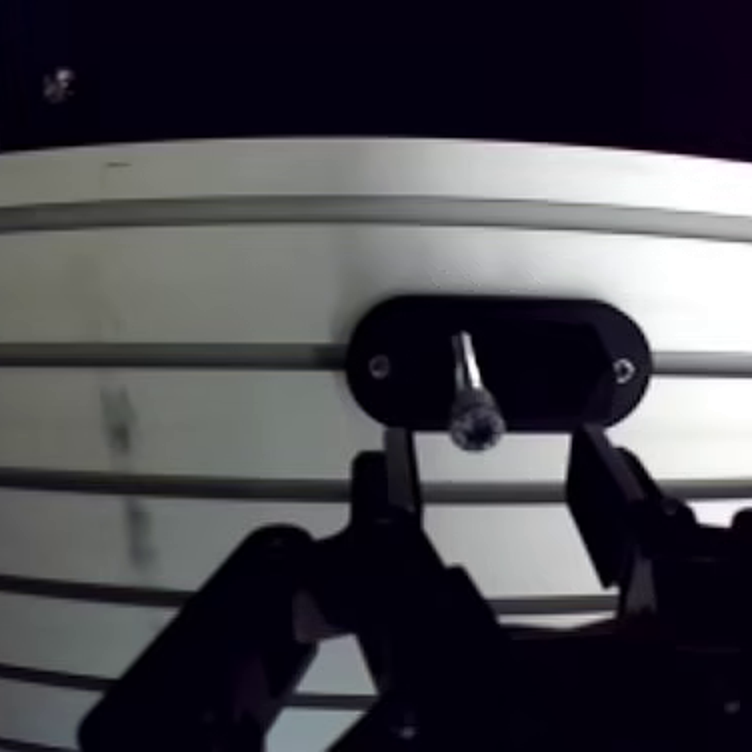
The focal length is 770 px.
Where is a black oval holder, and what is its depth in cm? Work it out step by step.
Position in the image: (581, 373)
Edge pixels: (345, 373), (651, 373)
Apparent size = 651 − 345 = 306 px
True size ≈ 10.5 cm
Distance from the camera = focal length × true size ÷ apparent size = 770 × 10.5 ÷ 306 = 26.4 cm
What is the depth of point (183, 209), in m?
0.254
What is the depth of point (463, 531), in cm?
28.1
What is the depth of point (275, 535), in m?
0.131
